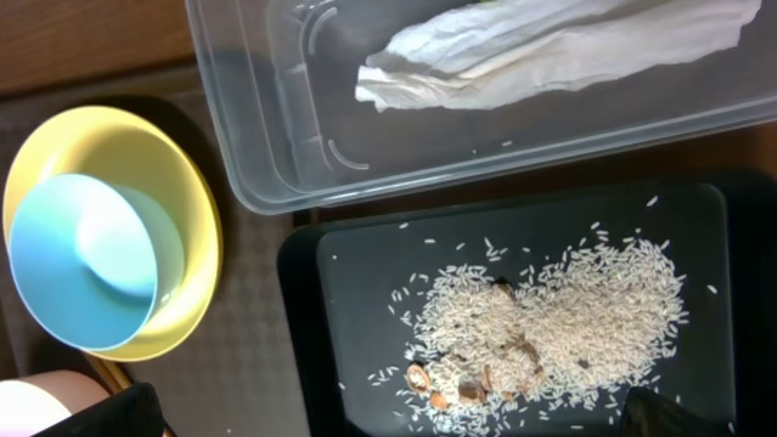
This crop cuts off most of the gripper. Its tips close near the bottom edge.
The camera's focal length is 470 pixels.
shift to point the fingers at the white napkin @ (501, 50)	62 mm to the right, 68 mm up.
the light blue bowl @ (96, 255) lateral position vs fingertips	225 mm to the left.
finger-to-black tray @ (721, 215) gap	259 mm.
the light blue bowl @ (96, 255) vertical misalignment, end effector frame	78 mm down.
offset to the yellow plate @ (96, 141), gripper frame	213 mm to the left, 7 mm up, 271 mm forward.
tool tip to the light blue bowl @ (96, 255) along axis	254 mm.
